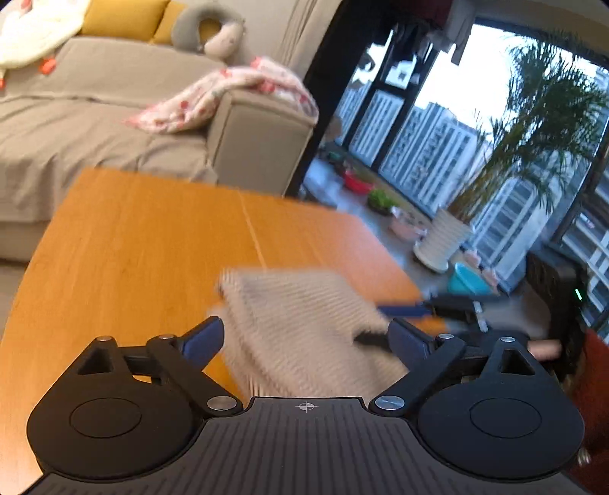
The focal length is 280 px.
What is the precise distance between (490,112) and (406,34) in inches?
41.74

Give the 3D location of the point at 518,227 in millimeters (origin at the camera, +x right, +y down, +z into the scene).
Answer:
(1619, -189, 1725)

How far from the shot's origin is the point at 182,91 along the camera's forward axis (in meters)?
0.718

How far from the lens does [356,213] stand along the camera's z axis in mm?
2264

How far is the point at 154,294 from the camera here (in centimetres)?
22.3

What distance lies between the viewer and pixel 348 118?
11.088 ft

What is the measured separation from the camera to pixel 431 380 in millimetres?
68

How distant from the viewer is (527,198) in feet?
5.398

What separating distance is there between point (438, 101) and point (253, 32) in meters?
1.932

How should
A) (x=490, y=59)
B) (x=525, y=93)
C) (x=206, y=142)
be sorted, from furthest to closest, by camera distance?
(x=490, y=59) → (x=525, y=93) → (x=206, y=142)

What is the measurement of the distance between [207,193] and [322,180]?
236.7cm

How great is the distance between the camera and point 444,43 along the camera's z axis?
60.75 inches

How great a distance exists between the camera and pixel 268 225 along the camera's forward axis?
0.403 meters

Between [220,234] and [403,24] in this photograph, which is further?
[403,24]

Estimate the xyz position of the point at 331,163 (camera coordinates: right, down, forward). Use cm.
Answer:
(29.8, -103.6, 322.4)

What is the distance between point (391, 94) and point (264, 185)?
273.1cm

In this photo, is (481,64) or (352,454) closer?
(352,454)

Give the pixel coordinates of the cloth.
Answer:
(305,328)
